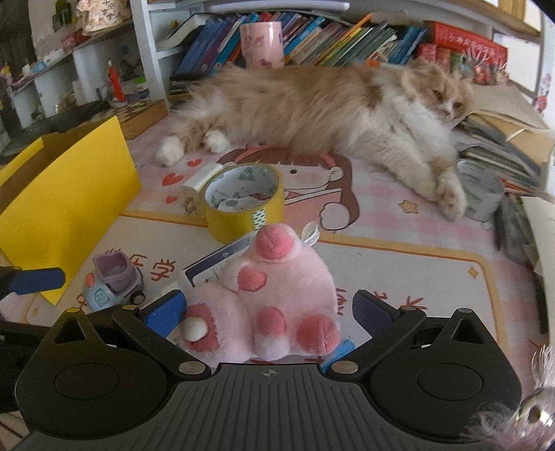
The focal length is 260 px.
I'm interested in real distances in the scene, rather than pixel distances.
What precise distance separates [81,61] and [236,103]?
2.537ft

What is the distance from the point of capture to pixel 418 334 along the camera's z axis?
74mm

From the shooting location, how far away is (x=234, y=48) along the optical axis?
1.645 ft

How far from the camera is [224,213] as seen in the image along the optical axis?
0.227 metres

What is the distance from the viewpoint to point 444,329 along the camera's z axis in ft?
0.211

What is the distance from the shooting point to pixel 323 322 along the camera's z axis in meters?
0.129

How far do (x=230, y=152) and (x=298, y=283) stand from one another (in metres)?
0.296

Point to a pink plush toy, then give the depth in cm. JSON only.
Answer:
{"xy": [270, 298], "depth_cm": 13.6}

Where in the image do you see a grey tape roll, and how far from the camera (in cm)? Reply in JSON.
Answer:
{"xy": [480, 190], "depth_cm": 22.9}

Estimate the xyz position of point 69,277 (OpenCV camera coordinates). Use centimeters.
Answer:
(-22.1, 5.1, 22.2)

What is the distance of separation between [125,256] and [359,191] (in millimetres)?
261

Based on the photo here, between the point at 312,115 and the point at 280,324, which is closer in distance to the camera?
the point at 280,324

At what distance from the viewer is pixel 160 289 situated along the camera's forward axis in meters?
0.217

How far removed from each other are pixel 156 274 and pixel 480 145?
1.473 feet

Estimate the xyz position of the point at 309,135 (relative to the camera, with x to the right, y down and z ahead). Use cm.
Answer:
(5.8, -13.3, 34.4)

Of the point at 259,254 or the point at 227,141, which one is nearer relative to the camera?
the point at 259,254

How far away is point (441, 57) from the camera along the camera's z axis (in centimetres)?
38.3

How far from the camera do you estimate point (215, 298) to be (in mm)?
138

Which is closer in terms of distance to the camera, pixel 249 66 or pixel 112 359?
pixel 112 359
